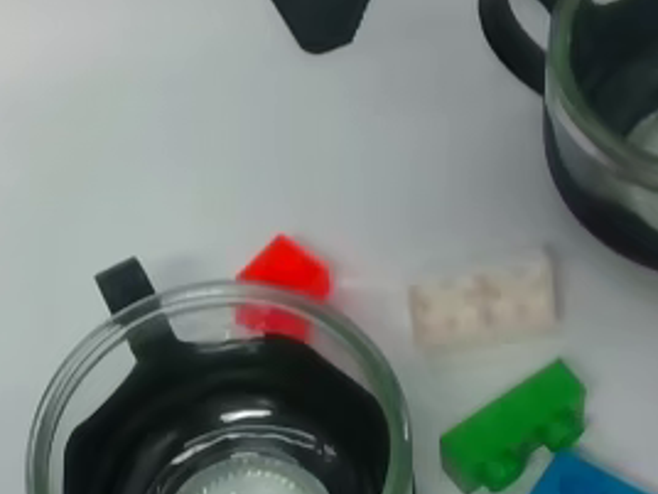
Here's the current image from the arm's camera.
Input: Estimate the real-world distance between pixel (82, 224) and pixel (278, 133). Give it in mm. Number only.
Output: 54
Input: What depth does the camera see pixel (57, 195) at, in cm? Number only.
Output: 37.5
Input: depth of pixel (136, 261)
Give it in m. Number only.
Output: 0.334
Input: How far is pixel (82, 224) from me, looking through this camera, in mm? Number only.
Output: 370
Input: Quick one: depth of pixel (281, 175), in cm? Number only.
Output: 37.0
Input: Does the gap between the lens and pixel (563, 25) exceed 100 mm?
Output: Yes.
